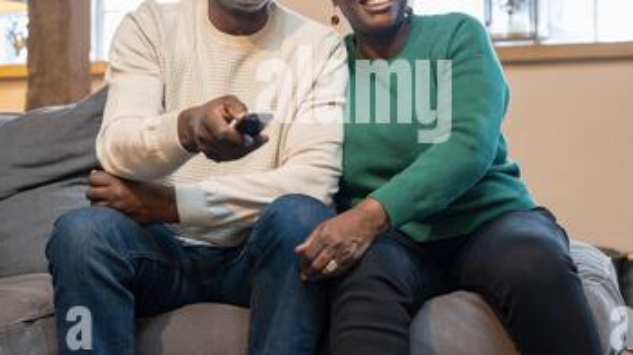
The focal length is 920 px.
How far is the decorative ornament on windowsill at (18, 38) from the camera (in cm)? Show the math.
Endpoints: (17, 18), (17, 57)
Physical span ≈ 16.3 cm
Span in pixels = 57 − 18 = 39 px
Distance = focal length × physical span ÷ span in pixels = 920 × 16.3 ÷ 39 = 384.5 cm
